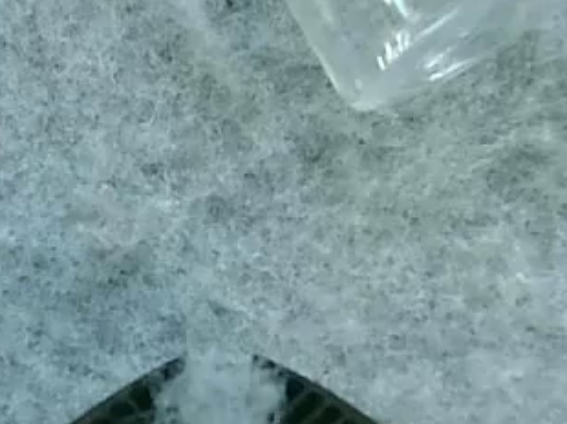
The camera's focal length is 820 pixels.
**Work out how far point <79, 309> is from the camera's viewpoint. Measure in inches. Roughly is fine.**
I'd say 5in.

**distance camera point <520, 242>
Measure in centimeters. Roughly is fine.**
About 14cm.

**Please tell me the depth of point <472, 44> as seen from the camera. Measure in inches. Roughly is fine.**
6in or so.

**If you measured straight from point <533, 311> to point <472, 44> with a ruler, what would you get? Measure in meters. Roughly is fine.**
About 0.05m apart.

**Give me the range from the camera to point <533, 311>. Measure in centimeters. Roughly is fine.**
Looks like 14cm.

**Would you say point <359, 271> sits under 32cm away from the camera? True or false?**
true

